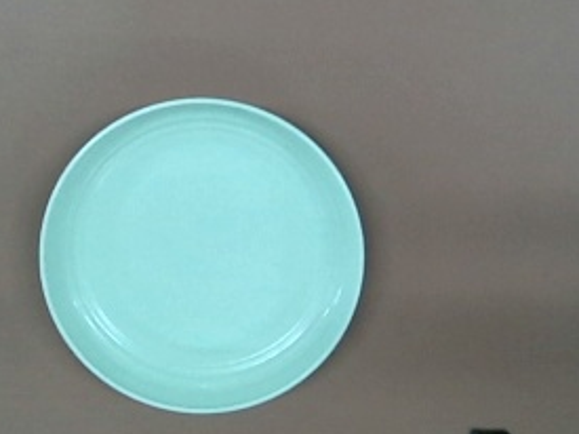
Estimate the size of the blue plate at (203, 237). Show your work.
Real size: about 19.8 cm
Edge pixels: (41, 255), (363, 255)
Size in pixels = 363 - 41 = 322 px
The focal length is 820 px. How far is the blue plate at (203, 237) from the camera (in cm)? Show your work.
Distance from the camera = focal length * real size / size in pixels = 820 * 19.8 / 322 = 50.4 cm
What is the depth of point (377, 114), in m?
0.515
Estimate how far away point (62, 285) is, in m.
0.507
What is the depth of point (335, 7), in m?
0.506
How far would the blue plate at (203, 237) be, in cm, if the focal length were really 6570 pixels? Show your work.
Distance from the camera = focal length * real size / size in pixels = 6570 * 19.8 / 322 = 404.0 cm
